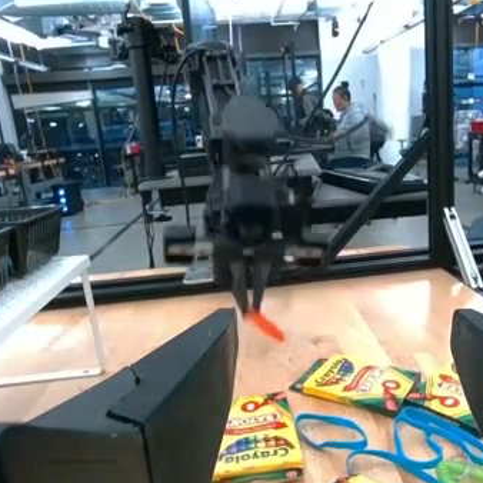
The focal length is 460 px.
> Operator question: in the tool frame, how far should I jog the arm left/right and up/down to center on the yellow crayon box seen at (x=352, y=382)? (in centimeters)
The alignment correction needed for the yellow crayon box seen at (x=352, y=382) in the tool frame is 3.6 cm to the right and 22.7 cm down.
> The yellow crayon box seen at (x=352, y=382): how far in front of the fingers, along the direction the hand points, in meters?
0.283 m.
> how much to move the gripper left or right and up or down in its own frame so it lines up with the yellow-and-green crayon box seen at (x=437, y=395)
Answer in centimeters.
Move the gripper 11.1 cm to the right and 21.9 cm down.
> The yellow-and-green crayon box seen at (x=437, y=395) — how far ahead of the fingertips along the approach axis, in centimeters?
25.3 cm ahead.
